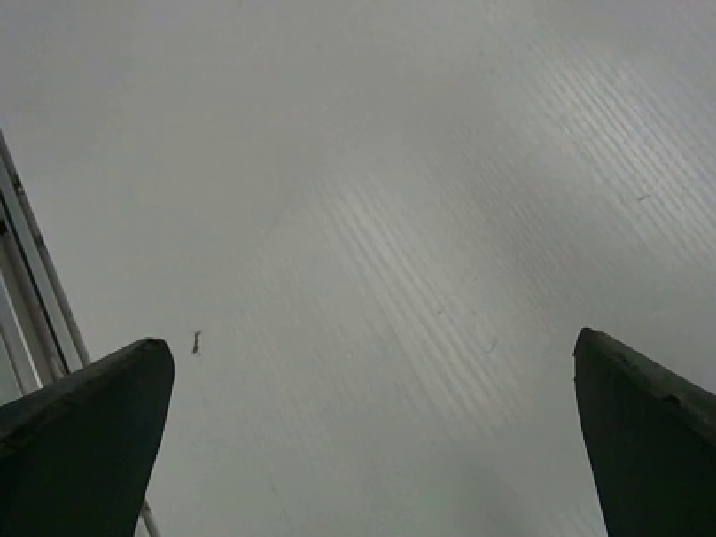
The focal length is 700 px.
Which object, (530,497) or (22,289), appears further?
(22,289)

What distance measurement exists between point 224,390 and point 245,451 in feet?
0.10

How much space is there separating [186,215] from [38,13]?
0.21 m

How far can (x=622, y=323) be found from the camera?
0.26 meters

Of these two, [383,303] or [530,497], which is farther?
[383,303]

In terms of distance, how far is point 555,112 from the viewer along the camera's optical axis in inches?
11.27

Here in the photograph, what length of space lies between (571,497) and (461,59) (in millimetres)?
190

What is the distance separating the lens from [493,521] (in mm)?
277

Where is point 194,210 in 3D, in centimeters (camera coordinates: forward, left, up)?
(38.1, 8.7, 3.1)

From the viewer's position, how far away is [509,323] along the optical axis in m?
0.28

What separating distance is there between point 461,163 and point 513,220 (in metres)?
0.04

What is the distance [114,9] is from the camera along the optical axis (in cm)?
43.6

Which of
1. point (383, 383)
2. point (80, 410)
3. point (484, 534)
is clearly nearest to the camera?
point (80, 410)

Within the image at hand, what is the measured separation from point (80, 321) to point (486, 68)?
271 mm

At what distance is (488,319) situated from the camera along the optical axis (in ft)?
0.95

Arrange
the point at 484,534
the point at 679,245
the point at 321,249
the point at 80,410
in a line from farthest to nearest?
the point at 321,249 > the point at 484,534 > the point at 679,245 > the point at 80,410

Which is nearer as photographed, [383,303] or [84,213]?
[383,303]

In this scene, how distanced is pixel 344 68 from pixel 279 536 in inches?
8.84

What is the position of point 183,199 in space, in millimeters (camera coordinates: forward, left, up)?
(385, 94, 38)

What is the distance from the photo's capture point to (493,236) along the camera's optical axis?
0.29 m

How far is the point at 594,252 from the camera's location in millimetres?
271

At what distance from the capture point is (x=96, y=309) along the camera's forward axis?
0.41 metres

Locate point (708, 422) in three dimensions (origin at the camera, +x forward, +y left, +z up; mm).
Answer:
(90, -46, -20)
